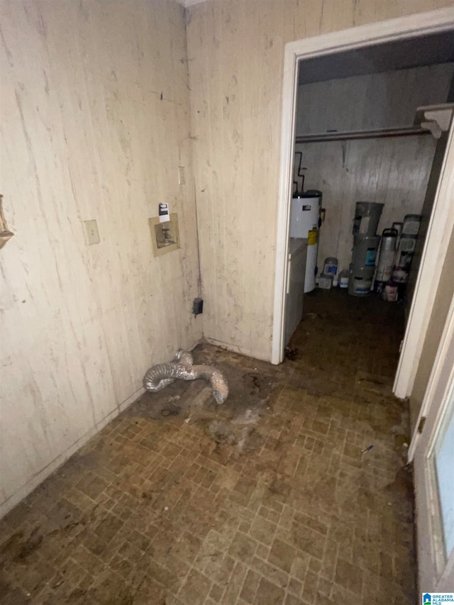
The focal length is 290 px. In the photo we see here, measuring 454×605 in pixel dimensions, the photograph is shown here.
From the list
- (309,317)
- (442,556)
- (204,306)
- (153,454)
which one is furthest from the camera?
(309,317)

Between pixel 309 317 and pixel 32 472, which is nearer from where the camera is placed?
pixel 32 472

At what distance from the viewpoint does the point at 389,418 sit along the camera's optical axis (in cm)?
195

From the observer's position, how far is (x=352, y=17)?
1559mm

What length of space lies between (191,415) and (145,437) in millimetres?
329

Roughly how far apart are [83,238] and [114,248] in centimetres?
21

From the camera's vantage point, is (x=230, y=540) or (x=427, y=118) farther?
(x=427, y=118)

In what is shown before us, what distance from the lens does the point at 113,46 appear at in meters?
1.56

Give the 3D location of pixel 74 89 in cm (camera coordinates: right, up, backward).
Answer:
(-73, 102, -141)

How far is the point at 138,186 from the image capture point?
185cm

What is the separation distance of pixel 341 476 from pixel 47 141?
221cm

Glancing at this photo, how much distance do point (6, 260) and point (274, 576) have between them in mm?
1734

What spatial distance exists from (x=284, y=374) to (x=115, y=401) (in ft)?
4.24

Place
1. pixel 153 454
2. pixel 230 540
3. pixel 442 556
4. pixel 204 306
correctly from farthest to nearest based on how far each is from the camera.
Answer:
1. pixel 204 306
2. pixel 153 454
3. pixel 230 540
4. pixel 442 556

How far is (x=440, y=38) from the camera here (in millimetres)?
2473

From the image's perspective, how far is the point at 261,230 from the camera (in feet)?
7.18

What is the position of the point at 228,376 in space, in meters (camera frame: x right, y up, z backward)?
(0.01, -0.60, -2.40)

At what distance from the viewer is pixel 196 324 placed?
2.72 meters

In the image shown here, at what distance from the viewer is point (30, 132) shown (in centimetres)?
127

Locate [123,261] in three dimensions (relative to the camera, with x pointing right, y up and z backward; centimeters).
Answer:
(-65, 26, -184)

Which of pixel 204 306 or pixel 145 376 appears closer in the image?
pixel 145 376

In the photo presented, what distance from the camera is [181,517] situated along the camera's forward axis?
1413 millimetres

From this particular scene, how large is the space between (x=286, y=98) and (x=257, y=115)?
202 mm
